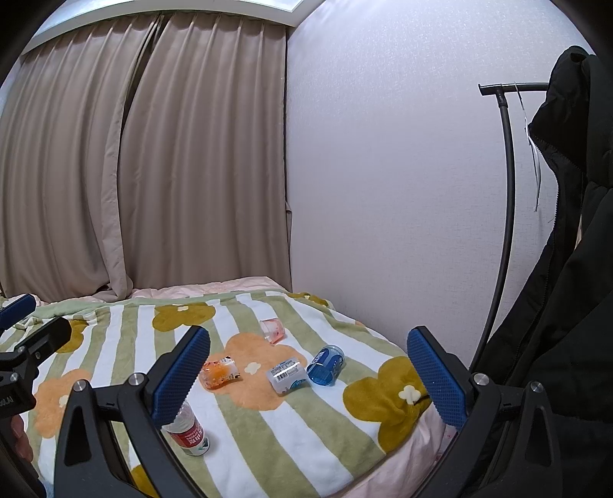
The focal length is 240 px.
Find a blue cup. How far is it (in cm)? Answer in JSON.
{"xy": [326, 363], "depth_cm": 47.0}
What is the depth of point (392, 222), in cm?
74.7
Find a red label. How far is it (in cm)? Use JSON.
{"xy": [187, 429], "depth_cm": 24.2}
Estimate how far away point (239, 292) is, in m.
1.048
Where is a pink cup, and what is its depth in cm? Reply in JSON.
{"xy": [272, 329], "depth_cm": 63.0}
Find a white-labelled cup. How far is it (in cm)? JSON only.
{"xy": [287, 377], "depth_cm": 43.3}
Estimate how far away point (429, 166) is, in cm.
59.8
